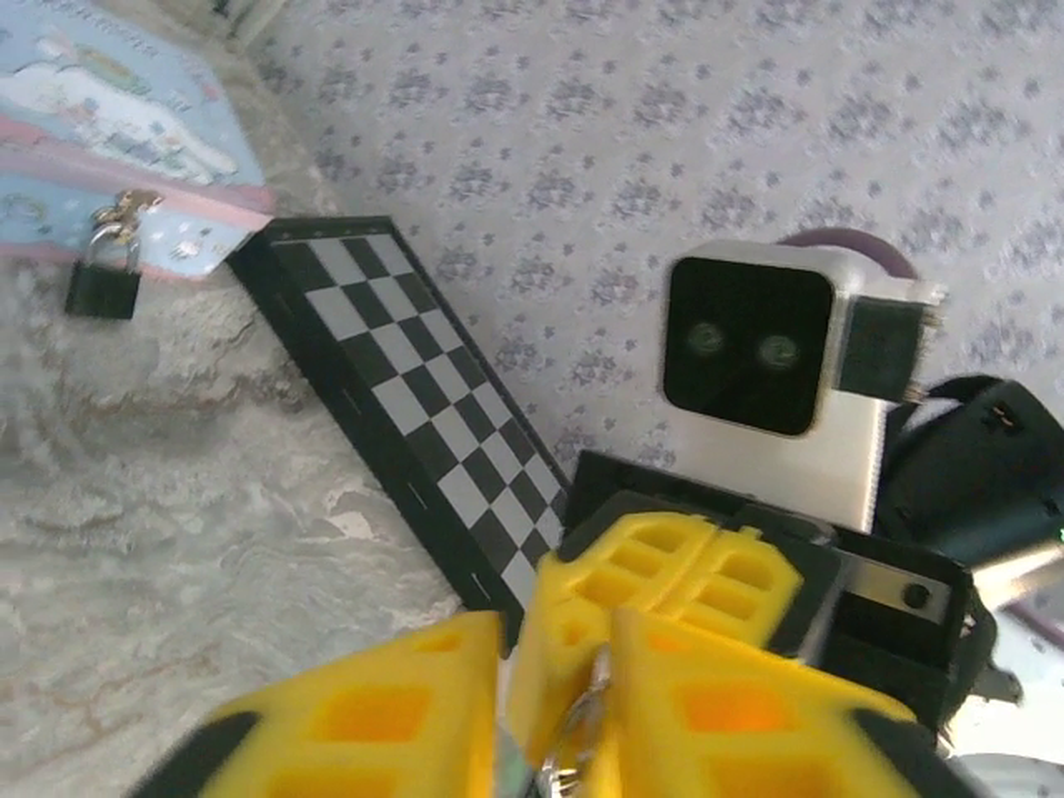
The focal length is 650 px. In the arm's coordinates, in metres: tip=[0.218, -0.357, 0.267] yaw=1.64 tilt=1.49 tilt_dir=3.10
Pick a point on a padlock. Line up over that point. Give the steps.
Padlock: pixel (100, 288)
Going straight down, the gripper lands: below the picture
Error right in the picture ≈ -0.105 m
Error up in the picture ≈ 0.255 m
Picture right, in the arm's axes = (cos(yaw), sin(yaw)) = (cos(1.64), sin(1.64)) = (-0.069, 0.998)
Picture up, in the arm's axes = (-sin(yaw), cos(yaw)) = (-0.998, -0.069)
Move = error right * picture right + error up * picture up = -0.105 * (-0.069, 0.998) + 0.255 * (-0.998, -0.069) = (-0.247, -0.122) m
New position = tip + move = (0.218, -0.357) + (-0.247, -0.122) = (-0.029, -0.479) m
Distance to move = sqrt((-0.247)^2 + (-0.122)^2) = 0.275 m
Lined up before moving (within 0.02 m)? 0.275 >= 0.02, so no
